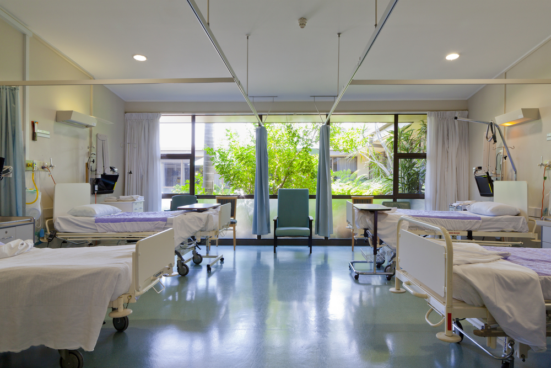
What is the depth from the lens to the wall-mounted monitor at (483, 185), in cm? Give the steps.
Opposite edges: (487, 171), (487, 196)
Actual size across the view ≈ 36.7 cm
Size in pixels = 196 - 171 = 25 px
Focal length ≈ 320 px
Depth = focal length × actual size / size in pixels = 320 × 36.7 / 25 = 469.8 cm
